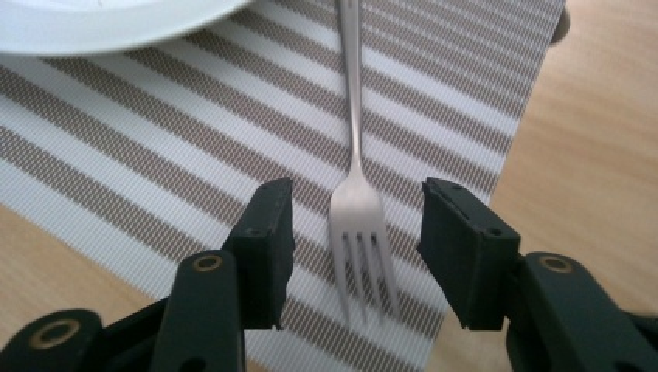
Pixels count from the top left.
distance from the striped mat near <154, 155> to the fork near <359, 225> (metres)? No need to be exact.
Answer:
0.09 m
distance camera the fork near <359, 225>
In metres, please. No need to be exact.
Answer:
0.14 m
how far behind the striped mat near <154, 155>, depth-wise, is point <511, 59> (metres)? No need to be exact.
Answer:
0.03 m
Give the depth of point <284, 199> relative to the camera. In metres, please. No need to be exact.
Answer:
0.09 m
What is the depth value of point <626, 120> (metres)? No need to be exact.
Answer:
0.17 m
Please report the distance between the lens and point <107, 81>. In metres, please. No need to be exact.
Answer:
0.16 m
